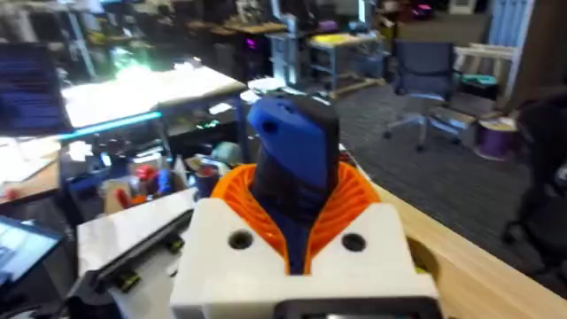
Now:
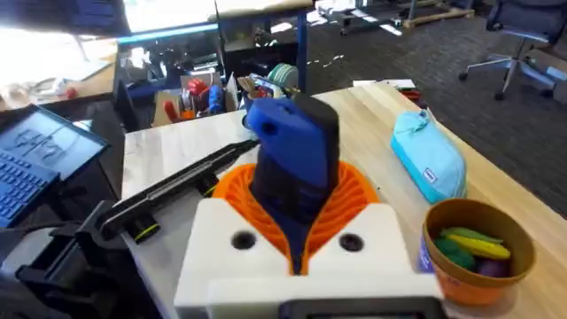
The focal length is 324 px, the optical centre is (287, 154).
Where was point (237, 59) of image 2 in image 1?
[181, 142]
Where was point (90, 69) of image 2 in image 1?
[32, 168]
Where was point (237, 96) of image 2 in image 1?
[186, 176]
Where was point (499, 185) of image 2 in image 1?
[415, 220]
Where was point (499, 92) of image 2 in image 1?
[418, 144]
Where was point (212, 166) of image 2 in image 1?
[175, 228]
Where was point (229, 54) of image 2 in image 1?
[173, 138]
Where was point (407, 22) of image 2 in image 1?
[332, 93]
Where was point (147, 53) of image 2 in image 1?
[88, 146]
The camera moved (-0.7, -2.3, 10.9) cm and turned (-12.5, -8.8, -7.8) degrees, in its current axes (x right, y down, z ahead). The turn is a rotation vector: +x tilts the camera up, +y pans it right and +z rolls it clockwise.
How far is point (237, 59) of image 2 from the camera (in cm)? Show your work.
Same point in image 1: (181, 142)
Lens distortion: small
With the camera's turn undone = (181, 142) rotated by (12.5, 8.8, 7.8) degrees = (238, 60)
Parallax in x = 238 − 237 = 1 px, too small to triangulate
Depth by eye ≈ 214.9 cm
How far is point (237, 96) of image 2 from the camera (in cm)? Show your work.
Same point in image 1: (186, 176)
Lens distortion: small
With the camera's turn undone = (186, 176) rotated by (12.5, 8.8, 7.8) degrees = (240, 95)
Parallax in x = 240 − 237 = 3 px, too small to triangulate
Depth by eye ≈ 106.6 cm
